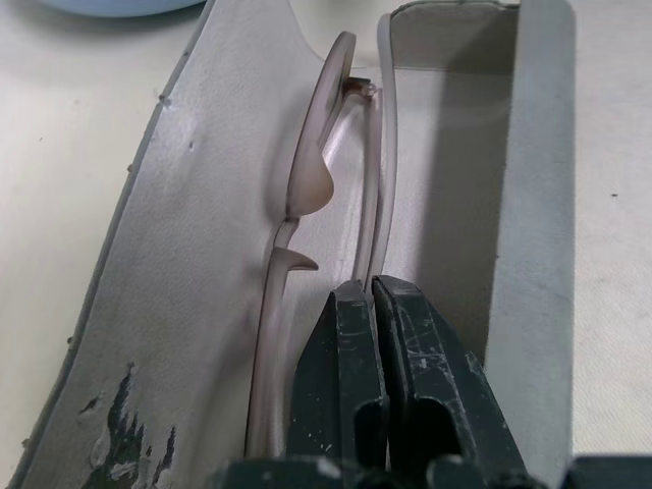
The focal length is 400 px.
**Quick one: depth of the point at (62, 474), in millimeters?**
64 mm.

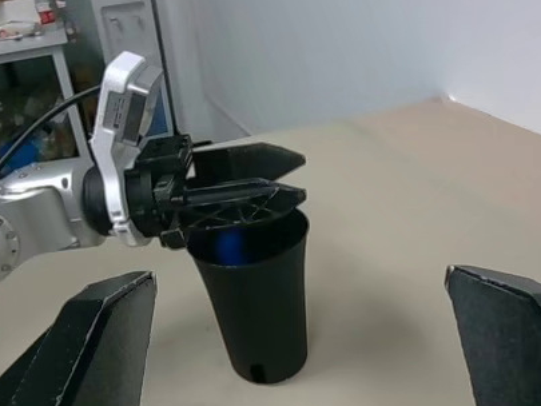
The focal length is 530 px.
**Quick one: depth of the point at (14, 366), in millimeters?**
66 mm.

